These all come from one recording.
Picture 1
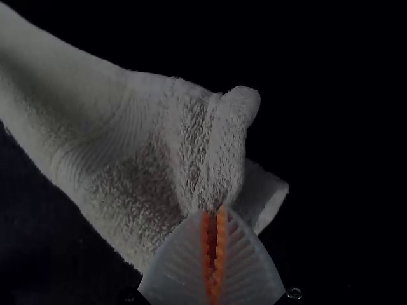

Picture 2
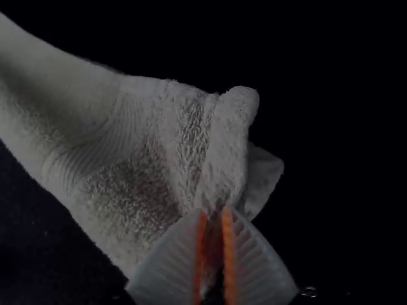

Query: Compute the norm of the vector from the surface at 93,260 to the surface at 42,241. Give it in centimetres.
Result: 5.7
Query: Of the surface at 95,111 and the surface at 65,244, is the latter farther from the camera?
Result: Yep
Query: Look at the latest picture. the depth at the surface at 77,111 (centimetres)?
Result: 17.2
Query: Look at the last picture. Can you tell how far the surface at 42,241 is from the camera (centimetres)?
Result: 23.9
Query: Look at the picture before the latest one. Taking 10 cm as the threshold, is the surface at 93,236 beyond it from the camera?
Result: Yep
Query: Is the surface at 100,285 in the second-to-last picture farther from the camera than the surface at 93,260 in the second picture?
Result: Yep
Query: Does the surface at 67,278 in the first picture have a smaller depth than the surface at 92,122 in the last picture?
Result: Nope
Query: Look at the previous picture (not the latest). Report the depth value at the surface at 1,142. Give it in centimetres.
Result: 34.2
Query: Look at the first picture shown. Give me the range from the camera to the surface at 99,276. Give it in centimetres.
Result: 26.3
